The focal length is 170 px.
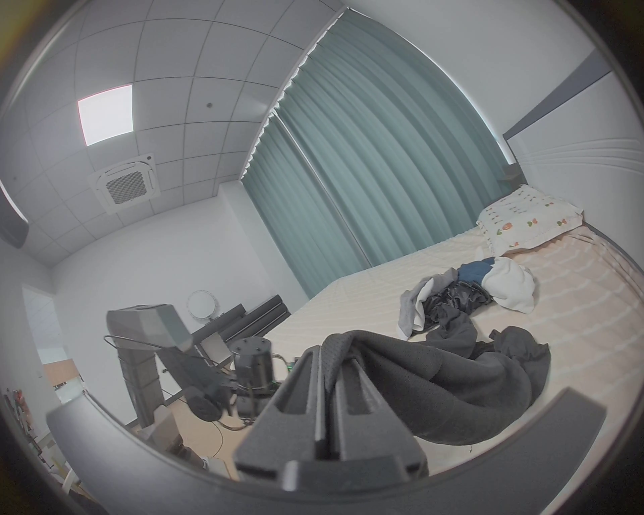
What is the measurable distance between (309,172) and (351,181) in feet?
2.026

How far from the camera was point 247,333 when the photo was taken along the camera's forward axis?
2456mm

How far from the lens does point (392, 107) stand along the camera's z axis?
119.3cm

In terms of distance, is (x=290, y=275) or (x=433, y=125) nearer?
(x=433, y=125)

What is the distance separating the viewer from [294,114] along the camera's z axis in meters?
1.828

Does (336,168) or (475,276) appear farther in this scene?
(336,168)

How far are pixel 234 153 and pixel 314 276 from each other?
2.485m

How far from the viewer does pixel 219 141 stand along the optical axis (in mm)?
2026

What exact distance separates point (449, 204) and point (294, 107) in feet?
6.927

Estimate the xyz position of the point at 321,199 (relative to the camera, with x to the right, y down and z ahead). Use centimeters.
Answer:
(0.7, -73.8, 216.8)

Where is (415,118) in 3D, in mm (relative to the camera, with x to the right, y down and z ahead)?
(811, -1202, 1138)

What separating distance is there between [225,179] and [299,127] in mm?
1886

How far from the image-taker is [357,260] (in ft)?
7.286

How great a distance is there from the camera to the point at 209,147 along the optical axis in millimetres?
1993

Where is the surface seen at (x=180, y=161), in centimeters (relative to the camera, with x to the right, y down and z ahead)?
(-200.7, -137.6, 185.2)

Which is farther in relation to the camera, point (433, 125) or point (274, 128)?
point (274, 128)

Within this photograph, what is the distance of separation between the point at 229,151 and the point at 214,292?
236.4 centimetres

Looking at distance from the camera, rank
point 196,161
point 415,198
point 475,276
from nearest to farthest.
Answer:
point 475,276
point 415,198
point 196,161

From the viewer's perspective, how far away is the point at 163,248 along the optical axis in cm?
236.0

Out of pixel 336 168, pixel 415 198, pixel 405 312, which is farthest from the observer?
pixel 336 168

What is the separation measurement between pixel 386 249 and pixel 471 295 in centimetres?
151.3

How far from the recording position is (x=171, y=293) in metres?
2.274

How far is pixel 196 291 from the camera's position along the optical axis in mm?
2522
